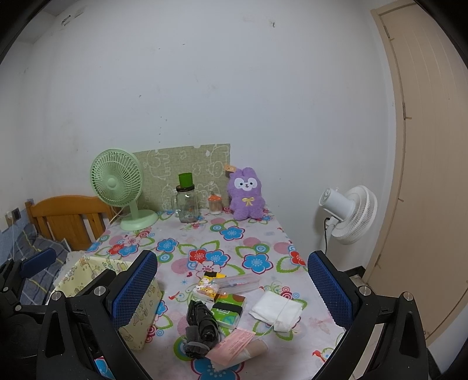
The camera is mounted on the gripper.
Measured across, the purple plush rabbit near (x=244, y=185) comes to 12 cm.
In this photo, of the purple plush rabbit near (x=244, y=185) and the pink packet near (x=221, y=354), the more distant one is the purple plush rabbit.
